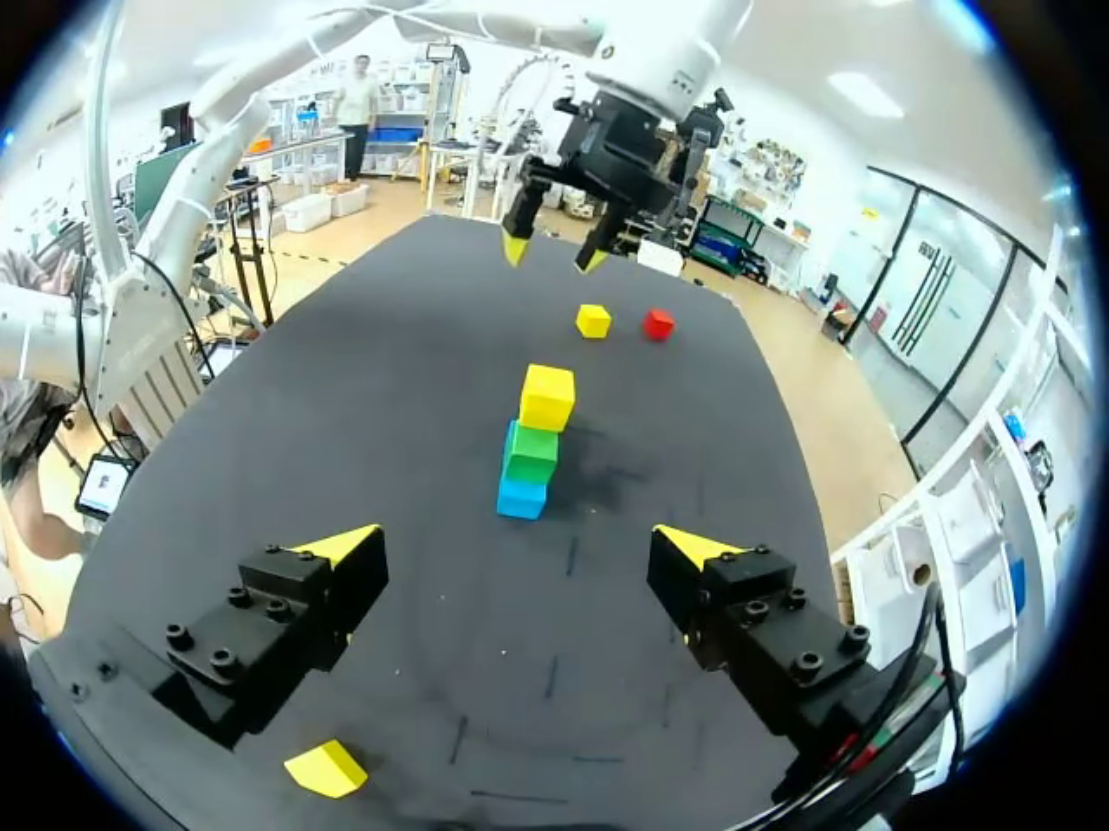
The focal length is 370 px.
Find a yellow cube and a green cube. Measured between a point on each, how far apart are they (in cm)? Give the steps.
Yellow cube: at (548, 388), depth ≈ 23.1 cm
Green cube: at (529, 449), depth ≈ 23.3 cm
Difference in the image plane ≈ 4.0 cm
Depth difference = 23.3 − 23.1 = 0.2 cm
Total distance = √(difference in the image plane² + depth difference²) = √(4.0² + 0.2²) = 4.0 cm
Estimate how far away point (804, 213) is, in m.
2.754
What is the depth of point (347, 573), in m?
0.078
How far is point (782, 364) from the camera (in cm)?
204.3
